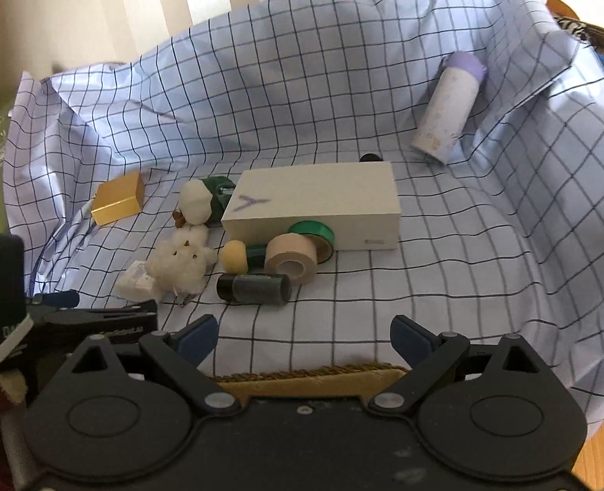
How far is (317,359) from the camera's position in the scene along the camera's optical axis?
0.213m

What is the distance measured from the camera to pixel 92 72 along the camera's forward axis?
0.364 meters

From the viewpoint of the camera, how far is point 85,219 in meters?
0.383

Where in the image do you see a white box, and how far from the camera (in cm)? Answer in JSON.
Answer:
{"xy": [319, 207], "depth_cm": 27.0}

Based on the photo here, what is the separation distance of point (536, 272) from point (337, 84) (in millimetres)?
378

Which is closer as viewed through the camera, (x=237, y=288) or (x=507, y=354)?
(x=507, y=354)

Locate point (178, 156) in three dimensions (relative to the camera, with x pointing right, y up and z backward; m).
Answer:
(-0.223, 0.161, -0.472)

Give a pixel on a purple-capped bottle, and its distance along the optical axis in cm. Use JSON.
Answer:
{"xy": [446, 112], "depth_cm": 32.8}

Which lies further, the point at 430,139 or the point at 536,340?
the point at 430,139

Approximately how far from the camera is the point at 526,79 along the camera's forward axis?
0.735 feet

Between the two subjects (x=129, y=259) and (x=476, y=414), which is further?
(x=129, y=259)

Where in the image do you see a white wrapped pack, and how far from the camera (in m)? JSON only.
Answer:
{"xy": [135, 284], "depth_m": 0.265}

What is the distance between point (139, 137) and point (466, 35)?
22.48 inches

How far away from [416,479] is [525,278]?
0.266m

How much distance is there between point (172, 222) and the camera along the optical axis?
0.370 m

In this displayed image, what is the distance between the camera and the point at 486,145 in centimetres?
31.9

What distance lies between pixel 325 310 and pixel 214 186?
205 millimetres

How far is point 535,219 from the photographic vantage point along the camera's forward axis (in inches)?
9.46

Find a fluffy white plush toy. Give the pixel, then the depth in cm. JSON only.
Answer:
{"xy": [181, 265], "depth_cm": 26.1}

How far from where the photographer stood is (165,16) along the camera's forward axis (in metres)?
0.354

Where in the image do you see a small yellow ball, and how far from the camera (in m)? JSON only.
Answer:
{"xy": [233, 255], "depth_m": 0.276}

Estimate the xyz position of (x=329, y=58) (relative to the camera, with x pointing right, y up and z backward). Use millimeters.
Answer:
(40, 286, -375)
